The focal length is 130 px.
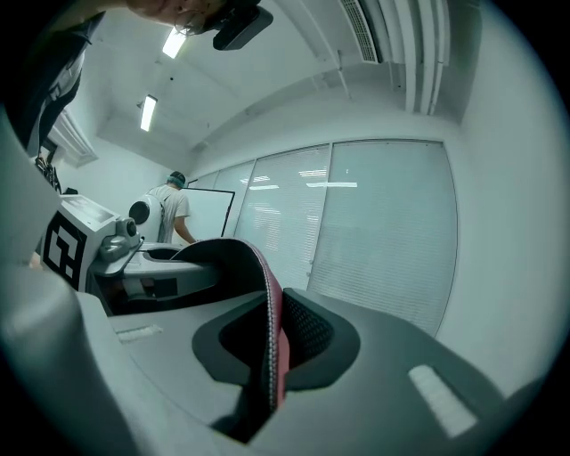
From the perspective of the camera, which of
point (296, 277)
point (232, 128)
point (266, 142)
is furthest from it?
point (232, 128)

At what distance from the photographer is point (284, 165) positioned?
1445 mm

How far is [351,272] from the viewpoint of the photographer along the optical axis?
875 mm

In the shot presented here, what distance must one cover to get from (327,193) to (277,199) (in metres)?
0.520

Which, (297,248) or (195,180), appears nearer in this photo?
(297,248)

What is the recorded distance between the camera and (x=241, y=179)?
1.821 meters

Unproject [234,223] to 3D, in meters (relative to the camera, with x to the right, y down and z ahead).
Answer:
(-0.628, -0.017, 1.657)

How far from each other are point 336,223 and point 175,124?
4020 mm

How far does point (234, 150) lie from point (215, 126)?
3.060 feet

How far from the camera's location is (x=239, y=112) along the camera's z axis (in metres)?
1.919

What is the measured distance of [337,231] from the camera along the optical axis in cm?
99.4

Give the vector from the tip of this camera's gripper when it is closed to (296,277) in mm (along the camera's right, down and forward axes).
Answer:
(110, 387, 980)

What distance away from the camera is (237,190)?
181.8cm

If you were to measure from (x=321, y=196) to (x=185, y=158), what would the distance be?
4.245m

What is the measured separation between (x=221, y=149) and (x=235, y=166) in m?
1.060

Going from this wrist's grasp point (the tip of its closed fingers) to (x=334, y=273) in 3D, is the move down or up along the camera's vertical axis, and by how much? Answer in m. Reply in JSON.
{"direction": "down", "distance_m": 0.310}

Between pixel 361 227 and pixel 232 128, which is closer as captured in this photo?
pixel 361 227

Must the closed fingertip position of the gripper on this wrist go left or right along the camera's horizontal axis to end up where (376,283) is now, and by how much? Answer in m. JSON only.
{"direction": "right", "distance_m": 0.632}

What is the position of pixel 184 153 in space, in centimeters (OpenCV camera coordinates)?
(-292.7, -212.0, 316.5)

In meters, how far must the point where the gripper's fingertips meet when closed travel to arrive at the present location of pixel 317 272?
0.995

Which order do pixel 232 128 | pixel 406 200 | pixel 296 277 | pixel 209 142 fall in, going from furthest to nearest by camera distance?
1. pixel 209 142
2. pixel 232 128
3. pixel 296 277
4. pixel 406 200

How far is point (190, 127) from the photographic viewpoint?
2.352 metres

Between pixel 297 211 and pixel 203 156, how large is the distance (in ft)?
11.550

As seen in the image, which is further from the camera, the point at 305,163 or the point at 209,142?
the point at 209,142

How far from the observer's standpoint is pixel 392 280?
2.332 ft

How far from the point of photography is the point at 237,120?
7.523ft

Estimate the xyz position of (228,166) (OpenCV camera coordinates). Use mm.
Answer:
(-964, -1015, 2135)
